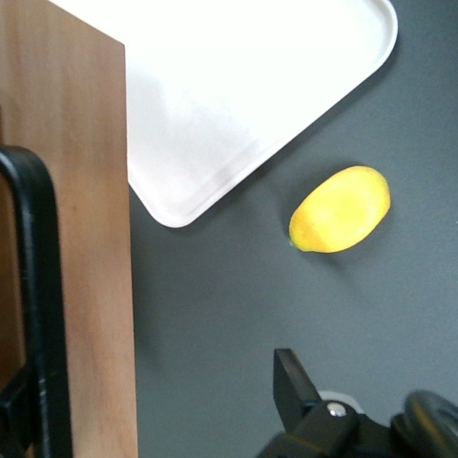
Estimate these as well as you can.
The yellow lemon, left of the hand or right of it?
The answer is right.

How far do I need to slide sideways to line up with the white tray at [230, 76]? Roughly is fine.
Just about 0.05 m to the right.

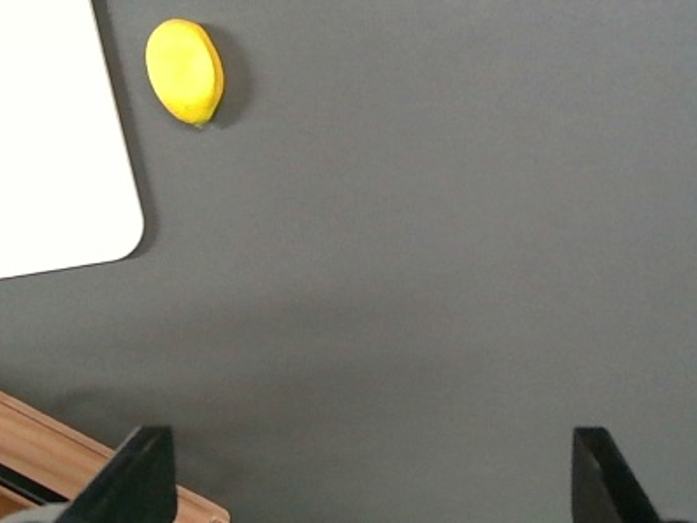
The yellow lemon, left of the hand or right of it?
The answer is left.

